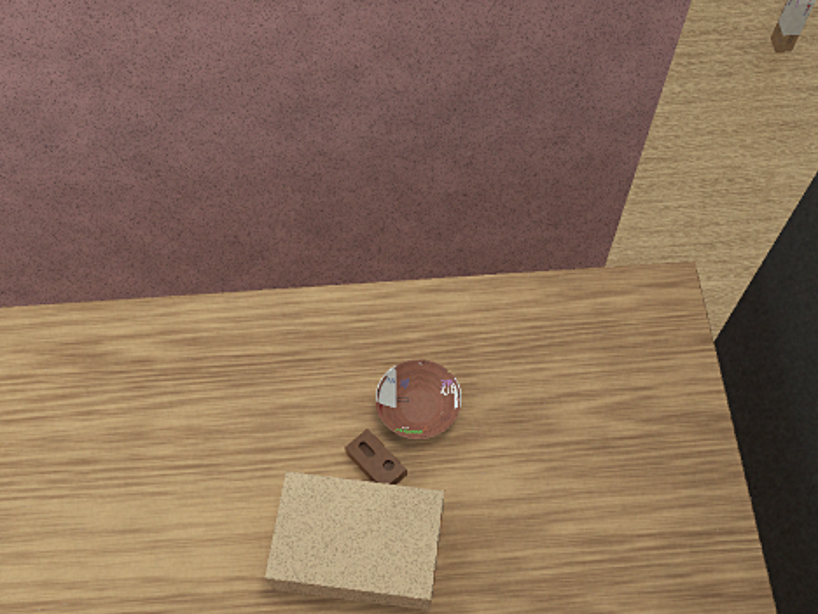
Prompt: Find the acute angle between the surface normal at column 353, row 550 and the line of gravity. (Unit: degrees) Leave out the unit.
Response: 0

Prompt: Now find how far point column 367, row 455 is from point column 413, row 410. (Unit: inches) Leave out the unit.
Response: 3

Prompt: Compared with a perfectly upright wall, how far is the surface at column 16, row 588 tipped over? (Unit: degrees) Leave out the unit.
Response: 90

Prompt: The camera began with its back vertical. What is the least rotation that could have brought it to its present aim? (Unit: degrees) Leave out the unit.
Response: 62

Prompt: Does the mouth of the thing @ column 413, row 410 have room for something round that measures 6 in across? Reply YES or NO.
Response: NO

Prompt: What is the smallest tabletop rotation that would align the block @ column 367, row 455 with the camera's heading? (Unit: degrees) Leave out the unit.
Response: 40

